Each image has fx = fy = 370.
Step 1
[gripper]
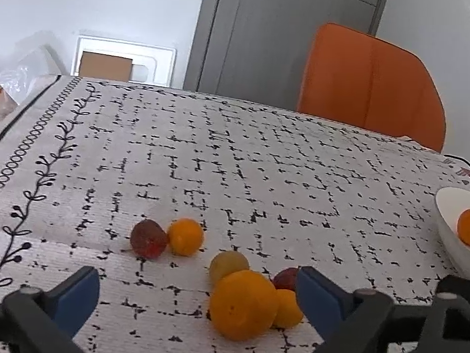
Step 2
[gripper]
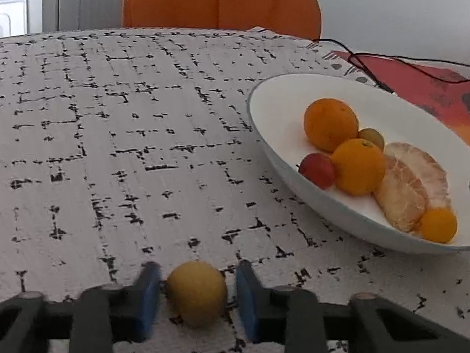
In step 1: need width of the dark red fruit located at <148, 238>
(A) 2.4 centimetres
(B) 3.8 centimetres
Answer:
A
